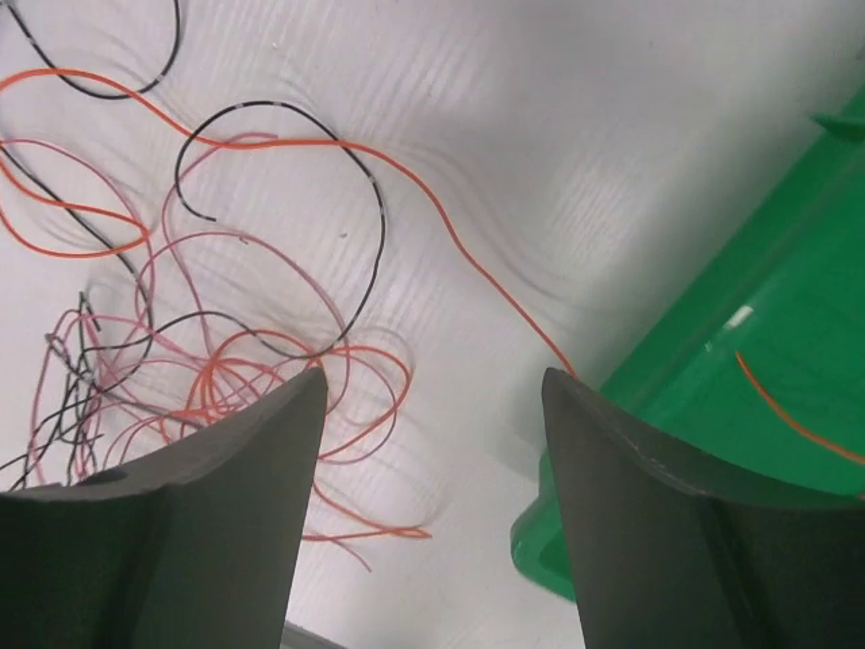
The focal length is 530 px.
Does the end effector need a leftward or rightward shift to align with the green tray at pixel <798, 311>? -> Hmm, right.
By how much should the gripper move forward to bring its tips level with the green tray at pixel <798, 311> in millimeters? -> Approximately 78 millimetres.
